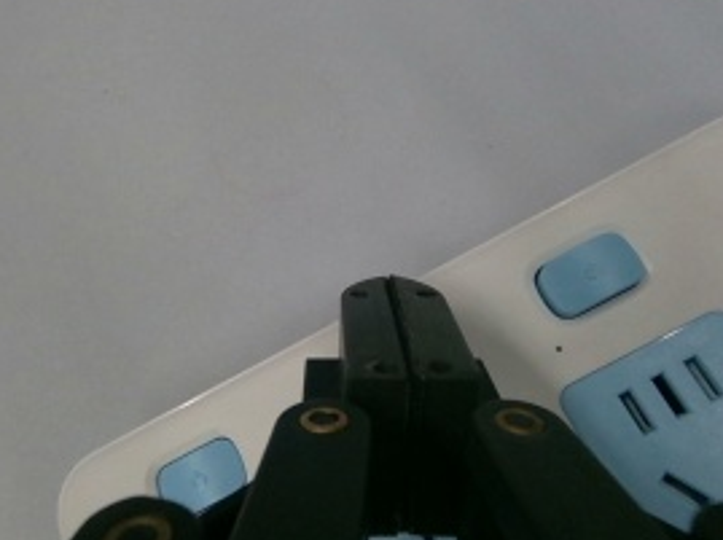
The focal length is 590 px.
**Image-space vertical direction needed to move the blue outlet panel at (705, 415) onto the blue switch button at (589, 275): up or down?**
up

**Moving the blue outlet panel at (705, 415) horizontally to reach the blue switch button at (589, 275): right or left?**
left

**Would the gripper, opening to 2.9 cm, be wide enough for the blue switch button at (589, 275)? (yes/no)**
Yes

